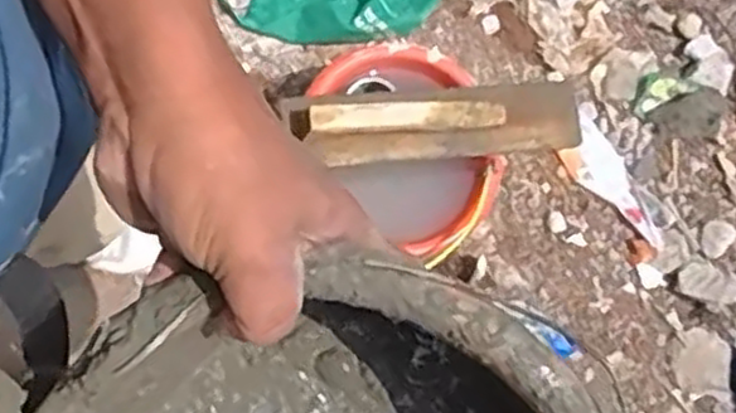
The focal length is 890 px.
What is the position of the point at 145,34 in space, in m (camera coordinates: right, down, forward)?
(-0.075, -0.058, 0.293)

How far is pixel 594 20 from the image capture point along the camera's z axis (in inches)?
59.83

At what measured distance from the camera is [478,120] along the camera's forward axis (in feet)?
4.01

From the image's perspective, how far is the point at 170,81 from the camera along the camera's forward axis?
0.29 meters

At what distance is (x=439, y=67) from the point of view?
128.5 centimetres

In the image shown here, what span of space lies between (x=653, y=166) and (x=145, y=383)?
1261 mm

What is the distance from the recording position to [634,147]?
4.863ft

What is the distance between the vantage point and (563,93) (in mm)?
1313

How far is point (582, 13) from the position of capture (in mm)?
1515

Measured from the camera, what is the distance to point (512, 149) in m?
1.25

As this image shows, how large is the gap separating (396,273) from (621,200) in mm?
1206

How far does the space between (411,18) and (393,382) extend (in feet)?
3.47

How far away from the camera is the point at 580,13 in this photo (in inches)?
59.70

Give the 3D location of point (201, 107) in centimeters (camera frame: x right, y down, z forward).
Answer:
(-5.5, -3.3, 28.8)

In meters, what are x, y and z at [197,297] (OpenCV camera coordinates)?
(-0.063, 0.033, 0.328)

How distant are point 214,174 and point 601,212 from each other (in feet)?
4.05

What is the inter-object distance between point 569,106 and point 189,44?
1059mm

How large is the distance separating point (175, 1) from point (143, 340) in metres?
0.13
